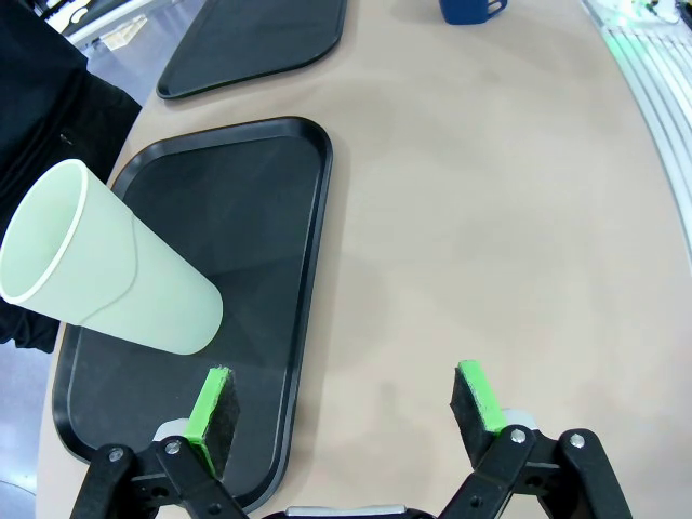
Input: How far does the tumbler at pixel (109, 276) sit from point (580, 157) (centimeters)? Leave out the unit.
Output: 34.4
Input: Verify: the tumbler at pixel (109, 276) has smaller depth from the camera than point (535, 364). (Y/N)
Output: Y
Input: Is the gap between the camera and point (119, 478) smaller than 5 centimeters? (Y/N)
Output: N
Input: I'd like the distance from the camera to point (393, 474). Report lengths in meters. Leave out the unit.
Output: 0.221
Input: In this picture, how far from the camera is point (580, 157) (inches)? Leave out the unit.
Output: 10.8
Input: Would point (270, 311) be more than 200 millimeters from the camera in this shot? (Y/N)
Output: Y
